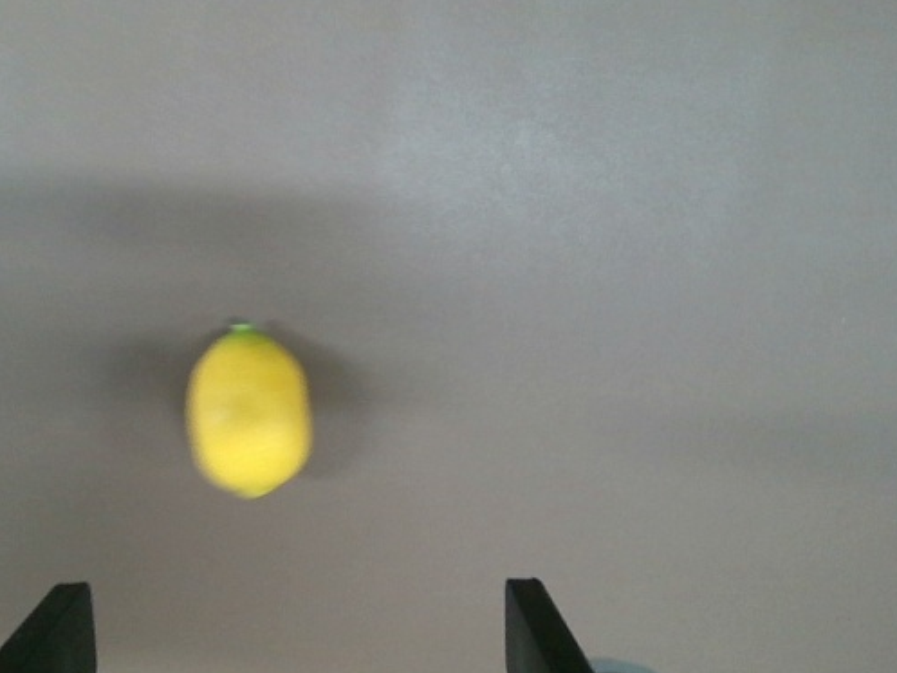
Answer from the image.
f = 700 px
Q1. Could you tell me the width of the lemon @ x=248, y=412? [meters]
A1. Roughly 0.065 meters.

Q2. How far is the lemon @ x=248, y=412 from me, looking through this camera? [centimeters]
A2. Roughly 35.2 centimeters.

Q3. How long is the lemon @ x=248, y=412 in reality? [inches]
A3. Roughly 3.6 inches.

